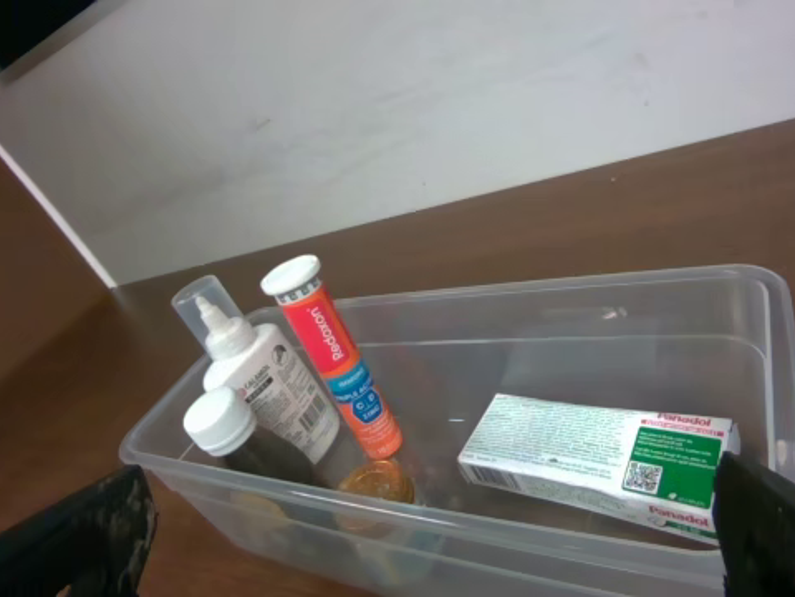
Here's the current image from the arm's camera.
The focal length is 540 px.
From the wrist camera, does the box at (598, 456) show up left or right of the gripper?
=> right
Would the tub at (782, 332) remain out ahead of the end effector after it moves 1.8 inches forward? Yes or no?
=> yes
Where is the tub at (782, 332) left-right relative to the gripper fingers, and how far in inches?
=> right: 5.0
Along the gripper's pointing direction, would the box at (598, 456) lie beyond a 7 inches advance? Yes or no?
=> no
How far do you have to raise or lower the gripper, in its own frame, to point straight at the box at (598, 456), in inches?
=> down: 3.9
